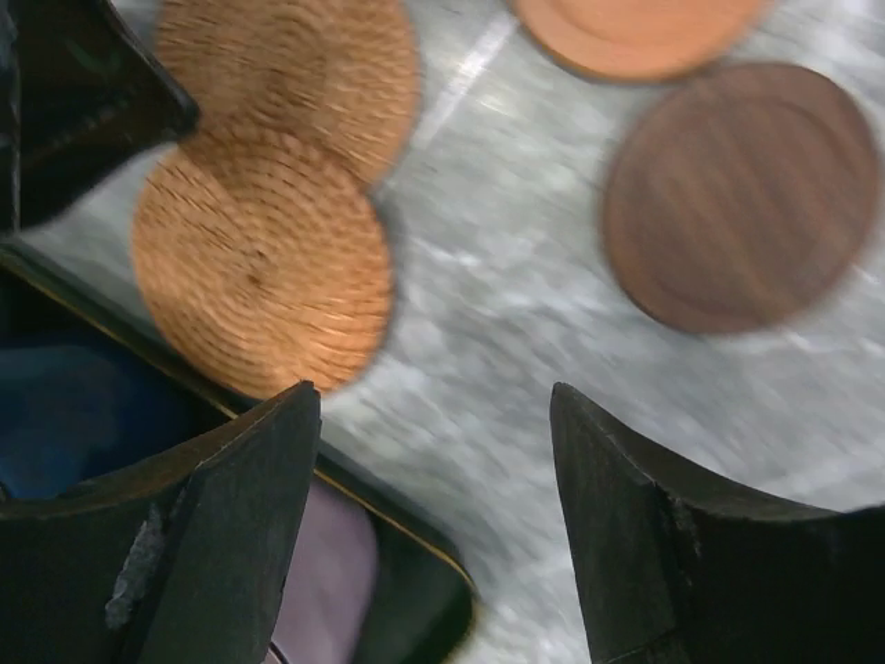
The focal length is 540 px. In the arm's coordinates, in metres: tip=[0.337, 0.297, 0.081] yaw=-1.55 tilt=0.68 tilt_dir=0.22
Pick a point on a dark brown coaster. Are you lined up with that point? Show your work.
Dark brown coaster: pixel (741, 194)
Spot straight below the gripper: (467, 344)
Error right in the image ≈ 0.091 m
Error up in the image ≈ 0.055 m
Image right, in the arm's axes = (cos(yaw), sin(yaw)) = (cos(-1.55), sin(-1.55)) = (0.021, -1.000)
Image up, in the arm's axes = (-sin(yaw), cos(yaw)) = (1.000, 0.021)
Move = error right × image right + error up × image up = 0.091 × (0.021, -1.000) + 0.055 × (1.000, 0.021) = (0.057, -0.090) m
New position = tip + move = (0.337, 0.297) + (0.057, -0.090) = (0.394, 0.207) m
Distance to move = √(0.057² + (-0.090)²) = 0.107 m
Lined up (within 0.02 m)? 0.107 ≥ 0.02, so no
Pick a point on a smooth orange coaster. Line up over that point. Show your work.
Smooth orange coaster: pixel (636, 21)
Spot straight below the gripper: (467, 344)
Error right in the image ≈ 0.054 m
Error up in the image ≈ 0.109 m
Image right, in the arm's axes = (cos(yaw), sin(yaw)) = (cos(-1.55), sin(-1.55)) = (0.021, -1.000)
Image up, in the arm's axes = (-sin(yaw), cos(yaw)) = (1.000, 0.021)
Move = error right × image right + error up × image up = 0.054 × (0.021, -1.000) + 0.109 × (1.000, 0.021) = (0.110, -0.052) m
New position = tip + move = (0.337, 0.297) + (0.110, -0.052) = (0.447, 0.245) m
Distance to move = √(0.110² + (-0.052)²) = 0.122 m
Lined up before moving (within 0.02 m)? 0.122 ≥ 0.02, so no
